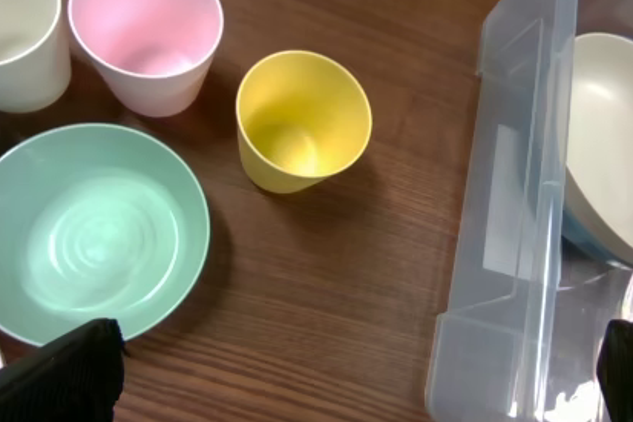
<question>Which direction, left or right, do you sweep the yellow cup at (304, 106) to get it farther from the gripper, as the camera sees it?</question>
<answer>left</answer>
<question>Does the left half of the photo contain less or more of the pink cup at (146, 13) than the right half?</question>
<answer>more</answer>
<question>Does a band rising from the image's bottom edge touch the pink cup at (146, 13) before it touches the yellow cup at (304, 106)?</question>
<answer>no</answer>
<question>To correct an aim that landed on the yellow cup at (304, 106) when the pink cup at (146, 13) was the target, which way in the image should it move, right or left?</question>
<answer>left</answer>
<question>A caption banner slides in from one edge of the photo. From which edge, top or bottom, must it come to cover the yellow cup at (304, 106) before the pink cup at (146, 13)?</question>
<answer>bottom</answer>
